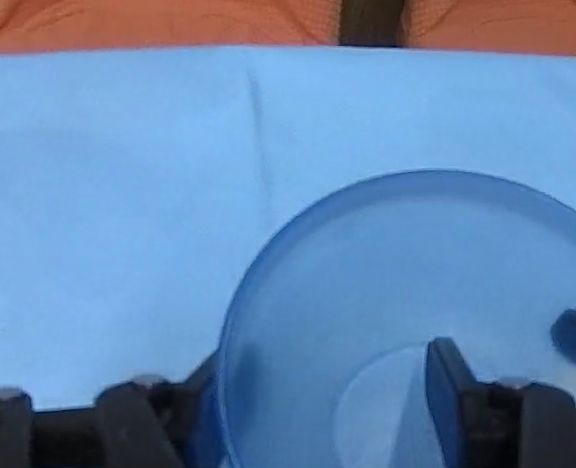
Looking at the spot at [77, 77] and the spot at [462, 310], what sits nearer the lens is the spot at [462, 310].
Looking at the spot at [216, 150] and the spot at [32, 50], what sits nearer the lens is the spot at [216, 150].
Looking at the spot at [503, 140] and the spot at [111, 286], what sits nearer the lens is the spot at [111, 286].
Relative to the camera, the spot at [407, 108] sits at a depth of 0.28 metres.
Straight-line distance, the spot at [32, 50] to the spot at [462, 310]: 0.60 metres.
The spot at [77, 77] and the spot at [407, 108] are 0.14 metres apart.
